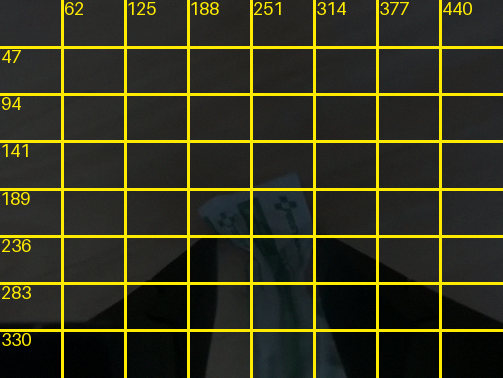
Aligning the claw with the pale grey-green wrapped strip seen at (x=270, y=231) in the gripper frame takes 0.1 centimeters right and 0.8 centimeters up.
